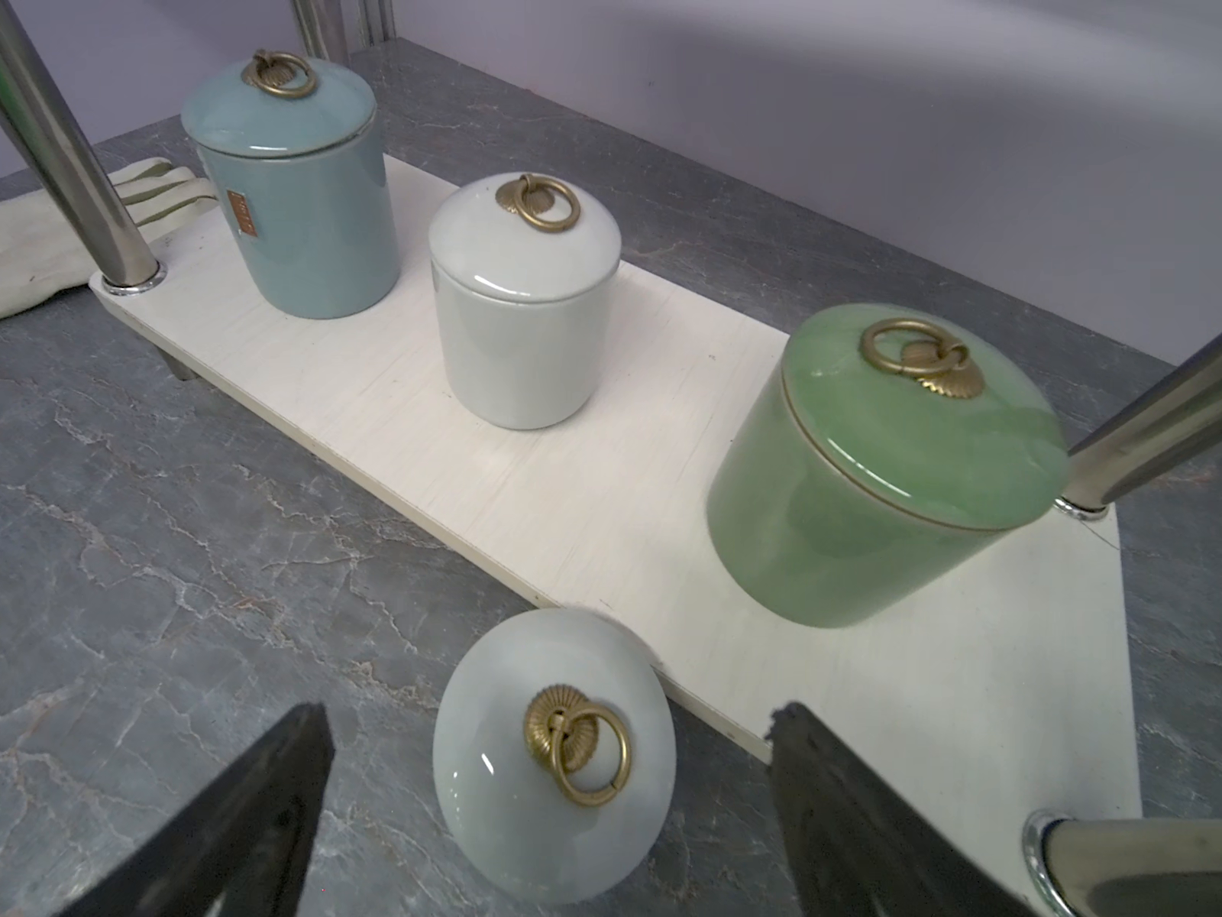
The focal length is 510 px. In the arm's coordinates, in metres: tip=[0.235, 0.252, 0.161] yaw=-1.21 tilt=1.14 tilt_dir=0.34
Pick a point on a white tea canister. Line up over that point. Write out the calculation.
White tea canister: pixel (551, 737)
Where the gripper would land: (532, 789)
Gap right in the image ≈ 0.004 m
Gap up in the image ≈ 0.011 m
Image right, in the arm's axes = (cos(yaw), sin(yaw)) = (cos(-1.21), sin(-1.21)) = (0.353, -0.936)
Image up, in the arm's axes = (-sin(yaw), cos(yaw)) = (0.936, 0.353)
Move = gap right * image right + gap up * image up = 0.004 * (0.353, -0.936) + 0.011 * (0.936, 0.353) = (0.012, 0.000) m
Target = tip + move = (0.235, 0.252) + (0.012, 0.000) = (0.247, 0.252) m
Length of the move = sqrt(0.012^2 + 0.000^2) = 0.012 m
Already lined up (within 0.02 m)? 0.012 < 0.02, so yes
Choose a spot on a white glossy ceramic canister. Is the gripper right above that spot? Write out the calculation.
White glossy ceramic canister: pixel (521, 237)
Where the gripper would land: (532, 789)
Gap right in the image ≈ -0.010 m
Gap up in the image ≈ 0.148 m
Image right, in the arm's axes = (cos(yaw), sin(yaw)) = (cos(-1.21), sin(-1.21)) = (0.353, -0.936)
Image up, in the arm's axes = (-sin(yaw), cos(yaw)) = (0.936, 0.353)
Move = gap right * image right + gap up * image up = -0.010 * (0.353, -0.936) + 0.148 * (0.936, 0.353) = (0.135, 0.062) m
Target = tip + move = (0.235, 0.252) + (0.135, 0.062) = (0.370, 0.314) m
Length of the move = sqrt(0.135^2 + 0.062^2) = 0.149 m
Lined up (within 0.02 m)? 0.149 >= 0.02, so no
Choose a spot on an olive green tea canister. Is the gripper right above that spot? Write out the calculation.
Olive green tea canister: pixel (898, 453)
Where the gripper would land: (532, 789)
Gap right in the image ≈ 0.093 m
Gap up in the image ≈ 0.066 m
Image right, in the arm's axes = (cos(yaw), sin(yaw)) = (cos(-1.21), sin(-1.21)) = (0.353, -0.936)
Image up, in the arm's axes = (-sin(yaw), cos(yaw)) = (0.936, 0.353)
Move = gap right * image right + gap up * image up = 0.093 * (0.353, -0.936) + 0.066 * (0.936, 0.353) = (0.095, -0.064) m
Target = tip + move = (0.235, 0.252) + (0.095, -0.064) = (0.330, 0.188) m
Length of the move = sqrt(0.095^2 + (-0.064)^2) = 0.115 m
Lined up (within 0.02 m)? 0.115 >= 0.02, so no
